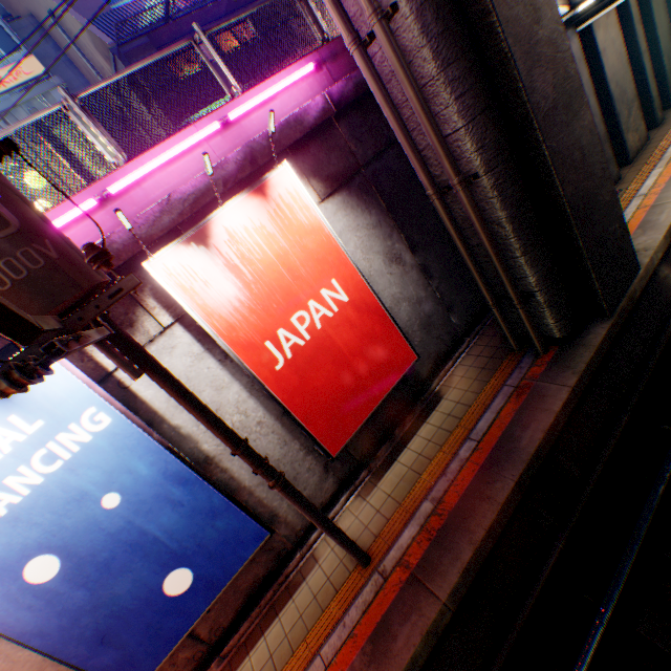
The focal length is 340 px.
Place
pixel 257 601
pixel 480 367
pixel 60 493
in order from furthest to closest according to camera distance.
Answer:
pixel 480 367 → pixel 257 601 → pixel 60 493

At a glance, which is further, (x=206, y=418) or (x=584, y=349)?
(x=584, y=349)

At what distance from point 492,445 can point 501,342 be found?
278 centimetres

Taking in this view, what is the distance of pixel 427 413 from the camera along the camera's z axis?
7.45 meters

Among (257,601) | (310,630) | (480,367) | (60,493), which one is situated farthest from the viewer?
(480,367)

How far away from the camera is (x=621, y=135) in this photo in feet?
33.0

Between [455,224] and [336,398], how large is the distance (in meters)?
3.83

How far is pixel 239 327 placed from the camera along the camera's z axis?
5.14m

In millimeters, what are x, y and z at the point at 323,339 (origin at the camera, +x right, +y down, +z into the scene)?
(-210, 64, 5840)

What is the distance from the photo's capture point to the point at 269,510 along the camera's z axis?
20.5 ft

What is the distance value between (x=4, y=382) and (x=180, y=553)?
4572mm

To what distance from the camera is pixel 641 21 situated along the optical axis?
10750 millimetres

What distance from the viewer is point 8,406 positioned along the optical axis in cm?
392

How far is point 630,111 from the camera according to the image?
10.2 metres

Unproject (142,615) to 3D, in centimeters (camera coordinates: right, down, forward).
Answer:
(-272, 394, 471)

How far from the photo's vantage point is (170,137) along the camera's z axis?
545 cm

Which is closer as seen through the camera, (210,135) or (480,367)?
(210,135)

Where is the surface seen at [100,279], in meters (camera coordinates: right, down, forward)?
(-1.97, -0.47, 2.81)

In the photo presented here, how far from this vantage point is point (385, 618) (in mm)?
4836

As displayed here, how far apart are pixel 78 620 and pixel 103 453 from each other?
2173 millimetres

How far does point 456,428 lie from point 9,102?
19903 mm

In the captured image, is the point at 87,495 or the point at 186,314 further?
the point at 186,314

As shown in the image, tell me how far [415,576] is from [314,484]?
240 centimetres
